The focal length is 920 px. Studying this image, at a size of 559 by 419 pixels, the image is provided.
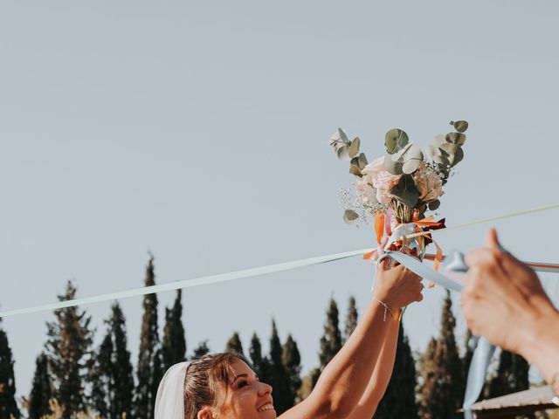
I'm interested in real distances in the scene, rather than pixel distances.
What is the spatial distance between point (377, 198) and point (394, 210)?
0.11 m

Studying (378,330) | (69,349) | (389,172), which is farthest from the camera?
(69,349)

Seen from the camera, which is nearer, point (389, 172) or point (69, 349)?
point (389, 172)

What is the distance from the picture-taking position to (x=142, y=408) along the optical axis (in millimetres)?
30125

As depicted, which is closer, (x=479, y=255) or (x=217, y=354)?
(x=479, y=255)

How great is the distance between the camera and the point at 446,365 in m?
31.0

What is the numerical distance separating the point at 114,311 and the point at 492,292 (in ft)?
99.1

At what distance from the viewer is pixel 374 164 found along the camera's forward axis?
4.43 m

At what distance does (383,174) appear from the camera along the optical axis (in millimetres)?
4320

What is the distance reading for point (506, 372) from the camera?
31.3 metres

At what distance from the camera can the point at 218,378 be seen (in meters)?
3.83

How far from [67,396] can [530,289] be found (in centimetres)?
2910

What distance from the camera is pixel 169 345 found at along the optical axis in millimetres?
31516

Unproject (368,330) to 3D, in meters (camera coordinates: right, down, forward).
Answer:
(0.32, 0.44, 3.36)

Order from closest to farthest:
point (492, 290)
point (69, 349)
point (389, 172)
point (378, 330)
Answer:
point (492, 290) → point (378, 330) → point (389, 172) → point (69, 349)

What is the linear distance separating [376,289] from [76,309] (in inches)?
1090

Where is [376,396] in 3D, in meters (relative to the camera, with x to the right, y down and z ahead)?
(0.42, 0.81, 3.99)

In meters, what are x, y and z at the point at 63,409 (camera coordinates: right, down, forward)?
(-6.54, 6.06, 27.86)

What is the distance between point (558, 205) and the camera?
2889 millimetres

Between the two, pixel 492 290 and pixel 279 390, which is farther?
pixel 279 390

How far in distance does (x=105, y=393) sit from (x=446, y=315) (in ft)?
38.4

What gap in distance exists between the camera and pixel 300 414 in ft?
10.8

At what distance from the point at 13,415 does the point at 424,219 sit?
26.4 m
